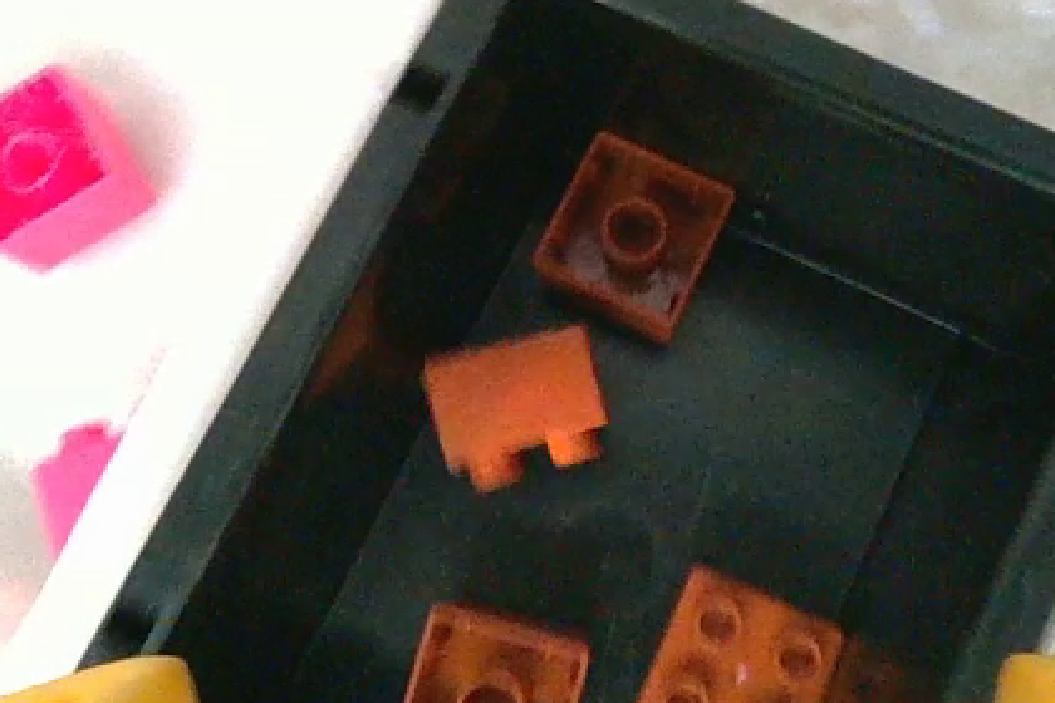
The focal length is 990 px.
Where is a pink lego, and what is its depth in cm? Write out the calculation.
Pixel: (46, 171)
Opposite edges: (0, 95), (89, 244)
Span in the image = √((89 - 0)² + (244 - 95)²) = 174 px
Physical span ≈ 3.6 cm
Distance from the camera = focal length × physical span / span in the image = 990 × 3.6 / 174 = 20.5 cm
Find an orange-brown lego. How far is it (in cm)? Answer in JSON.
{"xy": [493, 694], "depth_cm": 18.9}
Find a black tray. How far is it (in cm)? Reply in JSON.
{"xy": [877, 423], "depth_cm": 21.4}
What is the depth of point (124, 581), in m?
0.140
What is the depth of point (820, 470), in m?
0.213
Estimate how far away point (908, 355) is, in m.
0.216
